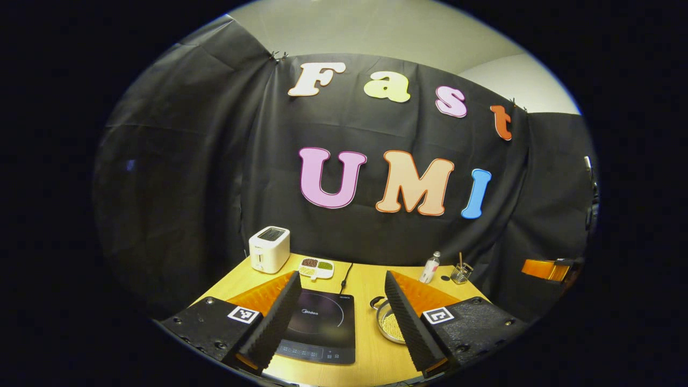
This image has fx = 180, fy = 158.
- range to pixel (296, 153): 76.0 cm
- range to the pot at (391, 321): 35.1 cm
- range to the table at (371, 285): 62.8 cm
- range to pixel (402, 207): 74.9 cm
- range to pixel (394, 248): 78.0 cm
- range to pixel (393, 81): 66.9 cm
